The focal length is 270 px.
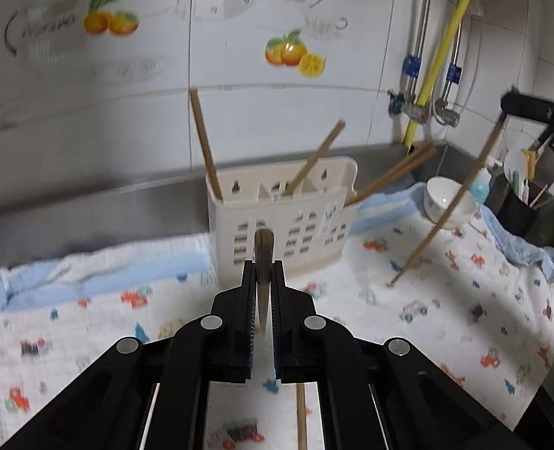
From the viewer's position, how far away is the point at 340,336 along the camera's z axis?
0.07m

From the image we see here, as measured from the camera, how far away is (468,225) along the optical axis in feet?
1.69

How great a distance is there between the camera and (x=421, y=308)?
344 millimetres

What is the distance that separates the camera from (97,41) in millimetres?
196

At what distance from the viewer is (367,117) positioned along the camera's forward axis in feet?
1.48

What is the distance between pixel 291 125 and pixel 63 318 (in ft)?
1.39

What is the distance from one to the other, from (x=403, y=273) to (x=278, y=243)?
217 millimetres

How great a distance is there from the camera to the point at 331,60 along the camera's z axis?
34.7cm

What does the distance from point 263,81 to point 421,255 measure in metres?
0.38

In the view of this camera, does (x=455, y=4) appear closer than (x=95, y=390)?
No

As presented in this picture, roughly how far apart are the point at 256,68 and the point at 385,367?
34.7cm

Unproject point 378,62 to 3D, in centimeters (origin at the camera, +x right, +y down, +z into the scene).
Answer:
(18.0, -27.3, 38.2)

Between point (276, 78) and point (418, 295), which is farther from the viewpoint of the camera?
point (418, 295)

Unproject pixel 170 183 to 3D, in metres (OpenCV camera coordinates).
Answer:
(-0.135, -0.051, 0.323)

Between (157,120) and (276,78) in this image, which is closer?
(157,120)

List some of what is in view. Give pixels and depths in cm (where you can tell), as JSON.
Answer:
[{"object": "cream plastic holder", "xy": [284, 223], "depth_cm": 29.3}, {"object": "printed cloth", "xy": [461, 303], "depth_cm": 35.0}, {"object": "white bowl", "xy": [446, 198]}, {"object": "tiled wall", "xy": [129, 113], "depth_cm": 27.0}, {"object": "chopstick", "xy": [263, 259], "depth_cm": 11.9}]

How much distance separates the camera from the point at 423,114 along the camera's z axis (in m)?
0.41

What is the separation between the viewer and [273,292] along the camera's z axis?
10.3 centimetres
